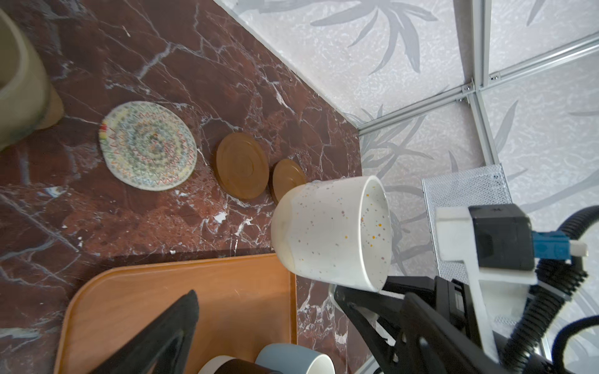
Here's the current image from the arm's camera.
1. Which object has the greater depth, the tan cork coaster seen at (55, 111) or the brown disc seen at (241, 165)?
the brown disc
2. If you measured from the camera, how much farther would the point at (474, 59) be than the point at (505, 209) (mm)? No need to be exact. Spell it out.
four hundred three millimetres
3. Looking at this photo, what's the depth of the cream woven coaster seen at (148, 150) (mm)? No need to be exact. Spell it out.
two hundred sixty-one millimetres
4. How far from the camera would you say the point at (121, 232) is (mm)? No need to be exact. Spell it out.
two hundred thirty-three millimetres
5. Could you tell me how far apart the brown disc seen at (241, 165) and the cream woven coaster seen at (148, 150) really are (mm)? No need to be exact. Spell it out.
one hundred thirty-five millimetres
6. Report the point-to-point distance between the tan cork coaster seen at (55, 111) and the point at (391, 38). (Unit: mm) No need to be exact. Spell it out.
six hundred twenty-eight millimetres
7. Depth to the point at (391, 38), please. (Unit: mm) No need to be exact. Spell it out.
five hundred twenty-one millimetres
